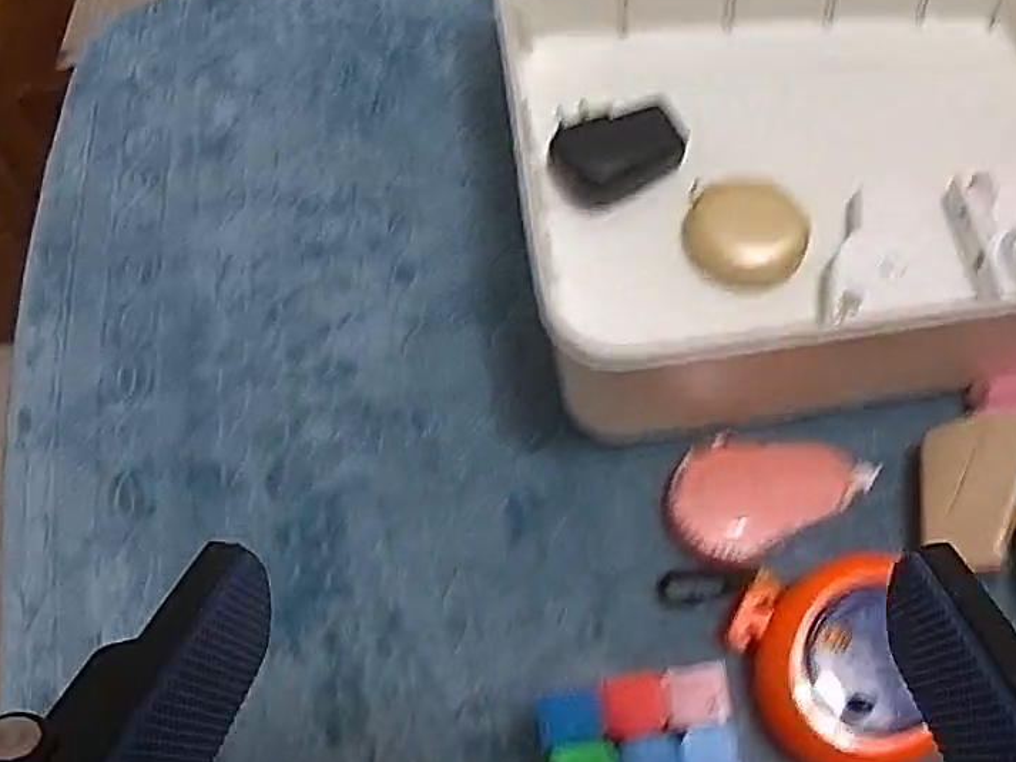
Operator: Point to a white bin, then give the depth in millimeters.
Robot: (x=908, y=348), 288mm
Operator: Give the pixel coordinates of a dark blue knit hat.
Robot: Not visible
